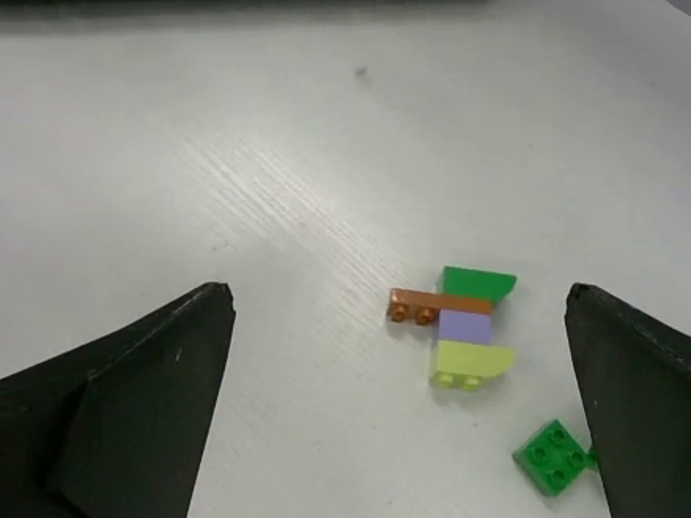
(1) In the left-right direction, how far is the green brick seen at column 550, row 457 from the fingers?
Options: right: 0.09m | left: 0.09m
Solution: right: 0.09m
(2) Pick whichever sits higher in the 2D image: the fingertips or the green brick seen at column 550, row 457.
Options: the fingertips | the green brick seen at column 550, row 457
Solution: the fingertips
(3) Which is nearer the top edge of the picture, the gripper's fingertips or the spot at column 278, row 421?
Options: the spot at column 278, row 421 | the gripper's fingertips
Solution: the gripper's fingertips
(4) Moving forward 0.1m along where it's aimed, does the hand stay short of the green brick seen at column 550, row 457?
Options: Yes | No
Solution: No
